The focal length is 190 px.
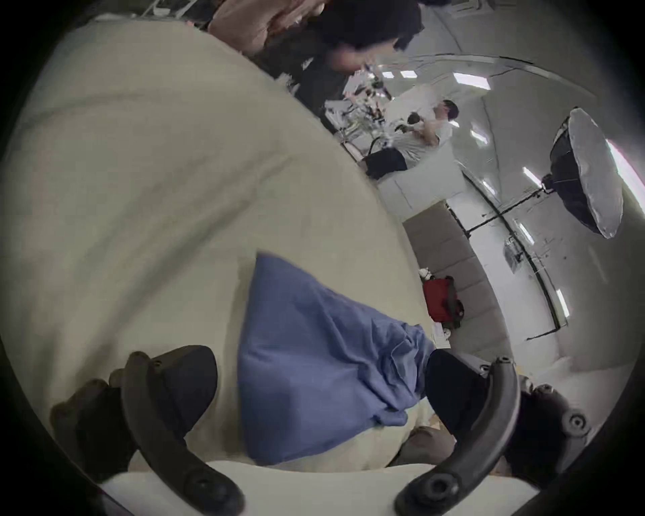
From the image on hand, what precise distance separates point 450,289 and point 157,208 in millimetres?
1015

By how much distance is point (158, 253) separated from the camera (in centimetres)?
9.8

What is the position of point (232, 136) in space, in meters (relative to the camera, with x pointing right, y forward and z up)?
(-0.128, 0.215, 0.173)

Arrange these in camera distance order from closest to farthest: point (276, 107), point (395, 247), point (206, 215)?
point (206, 215) < point (276, 107) < point (395, 247)

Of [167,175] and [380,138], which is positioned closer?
[167,175]

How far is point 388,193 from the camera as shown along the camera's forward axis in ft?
10.327

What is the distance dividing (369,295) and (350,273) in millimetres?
63

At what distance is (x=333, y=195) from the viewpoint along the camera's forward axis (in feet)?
1.371

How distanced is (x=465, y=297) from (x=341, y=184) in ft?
2.692

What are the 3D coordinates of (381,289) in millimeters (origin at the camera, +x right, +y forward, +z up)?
(130, 408, -69)

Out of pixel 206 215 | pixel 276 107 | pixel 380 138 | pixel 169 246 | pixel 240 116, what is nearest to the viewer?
pixel 169 246

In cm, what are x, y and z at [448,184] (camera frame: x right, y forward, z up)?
(226.2, 280.2, 132.7)

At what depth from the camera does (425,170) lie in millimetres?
2716

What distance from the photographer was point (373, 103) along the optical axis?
2.599 m

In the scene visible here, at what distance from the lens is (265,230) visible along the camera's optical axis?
7.78 inches

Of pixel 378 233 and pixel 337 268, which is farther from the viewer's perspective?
pixel 378 233

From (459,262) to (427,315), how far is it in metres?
0.407

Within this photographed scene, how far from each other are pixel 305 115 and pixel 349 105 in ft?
10.124

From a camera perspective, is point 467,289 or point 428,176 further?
point 428,176

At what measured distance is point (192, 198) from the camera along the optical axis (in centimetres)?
13.6

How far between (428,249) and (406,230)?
0.233 m

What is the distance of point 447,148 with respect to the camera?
2.374 m

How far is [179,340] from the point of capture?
93 mm
